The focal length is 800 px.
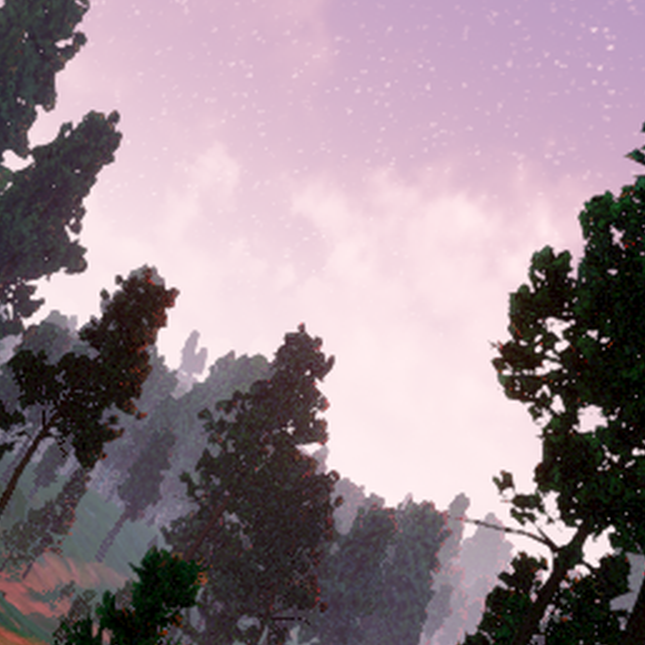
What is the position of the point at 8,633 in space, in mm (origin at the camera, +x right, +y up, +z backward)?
(-16570, -16505, -40915)

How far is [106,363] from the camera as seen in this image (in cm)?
5363

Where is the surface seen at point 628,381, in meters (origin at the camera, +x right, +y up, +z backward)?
(10.14, -2.05, -27.02)

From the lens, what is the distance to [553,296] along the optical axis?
32.0 meters

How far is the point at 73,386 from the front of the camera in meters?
55.9

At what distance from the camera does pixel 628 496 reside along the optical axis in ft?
94.0

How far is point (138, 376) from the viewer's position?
2124 inches

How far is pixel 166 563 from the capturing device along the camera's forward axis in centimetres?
2093

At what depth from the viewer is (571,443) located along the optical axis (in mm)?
27723

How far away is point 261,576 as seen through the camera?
76.7m

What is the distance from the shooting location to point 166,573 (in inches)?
811
